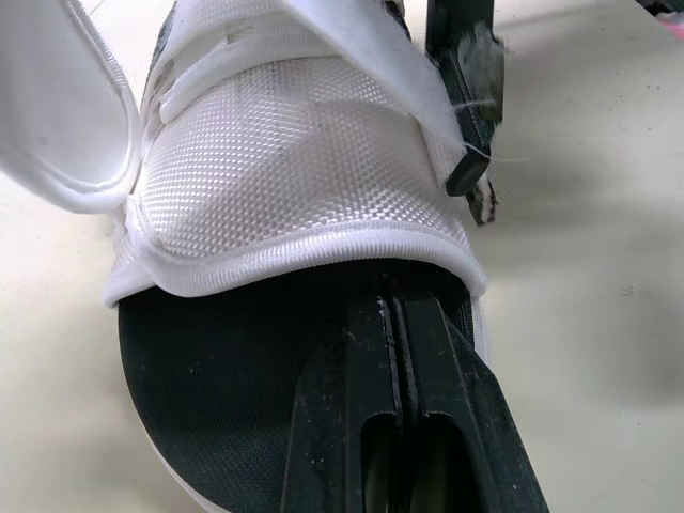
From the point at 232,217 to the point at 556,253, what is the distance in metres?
0.10

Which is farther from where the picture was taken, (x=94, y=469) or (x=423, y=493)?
(x=94, y=469)

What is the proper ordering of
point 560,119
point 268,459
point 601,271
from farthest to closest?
point 560,119
point 601,271
point 268,459

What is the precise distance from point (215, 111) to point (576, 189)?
11.6 centimetres

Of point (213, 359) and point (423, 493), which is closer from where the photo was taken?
point (423, 493)

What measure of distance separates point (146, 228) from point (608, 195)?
0.450 ft

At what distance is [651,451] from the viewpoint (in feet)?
0.30

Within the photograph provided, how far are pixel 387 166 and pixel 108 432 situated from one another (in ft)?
0.33

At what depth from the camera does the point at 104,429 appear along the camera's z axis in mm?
111

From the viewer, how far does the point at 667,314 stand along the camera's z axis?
11.0 centimetres

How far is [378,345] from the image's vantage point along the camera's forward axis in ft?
0.22

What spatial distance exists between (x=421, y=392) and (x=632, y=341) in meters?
0.08

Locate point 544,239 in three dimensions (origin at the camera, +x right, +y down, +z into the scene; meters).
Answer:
(0.062, -0.005, 0.129)

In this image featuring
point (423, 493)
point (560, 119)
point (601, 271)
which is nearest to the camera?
point (423, 493)

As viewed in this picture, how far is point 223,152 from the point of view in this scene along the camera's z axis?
89 mm

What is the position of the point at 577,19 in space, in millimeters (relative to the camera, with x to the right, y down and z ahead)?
(113, -115, 203)

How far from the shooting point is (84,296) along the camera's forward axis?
14.8 centimetres

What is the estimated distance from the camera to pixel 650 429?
0.313 ft

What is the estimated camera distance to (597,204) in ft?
0.44

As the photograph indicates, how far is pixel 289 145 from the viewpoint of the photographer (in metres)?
0.09

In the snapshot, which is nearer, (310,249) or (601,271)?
(310,249)

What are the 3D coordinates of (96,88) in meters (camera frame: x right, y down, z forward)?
(-0.058, -0.039, 0.097)

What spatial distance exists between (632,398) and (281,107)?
10.7 cm
